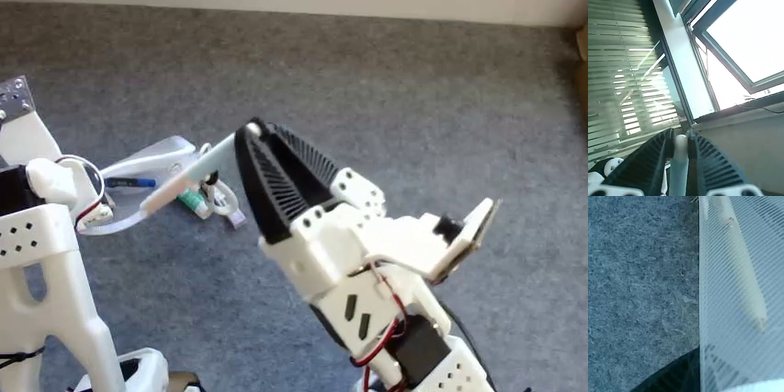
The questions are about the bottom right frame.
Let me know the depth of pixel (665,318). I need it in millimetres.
278 mm

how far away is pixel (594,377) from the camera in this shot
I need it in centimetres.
28.8 cm

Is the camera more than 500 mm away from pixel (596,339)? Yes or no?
No

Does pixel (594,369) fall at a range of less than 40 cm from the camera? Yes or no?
Yes

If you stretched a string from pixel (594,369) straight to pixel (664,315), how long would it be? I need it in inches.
3.0 in

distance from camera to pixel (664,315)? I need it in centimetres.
27.8 cm

